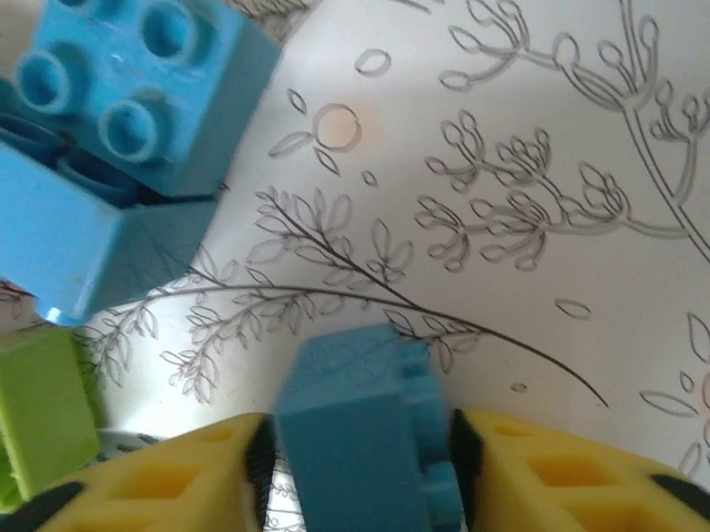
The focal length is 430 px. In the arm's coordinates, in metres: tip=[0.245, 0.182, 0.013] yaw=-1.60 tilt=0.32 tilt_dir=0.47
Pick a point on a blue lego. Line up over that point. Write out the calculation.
Blue lego: pixel (350, 433)
Going straight down, the gripper lands at: (363, 430)
Error right in the picture ~ 0.003 m
Error up in the picture ~ 0.017 m
Picture right, in the arm's axes = (cos(yaw), sin(yaw)) = (cos(-1.60), sin(-1.60)) = (-0.029, -1.000)
Picture up, in the arm's axes = (-sin(yaw), cos(yaw)) = (1.000, -0.029)
Move = error right * picture right + error up * picture up = 0.003 * (-0.029, -1.000) + 0.017 * (1.000, -0.029) = (0.017, -0.003) m
Target = tip + move = (0.245, 0.182) + (0.017, -0.003) = (0.262, 0.179) m
Length of the move = sqrt(0.017**2 + (-0.003)**2) = 0.017 m
Lined up already (within 0.02 m)? 0.017 < 0.02, so yes
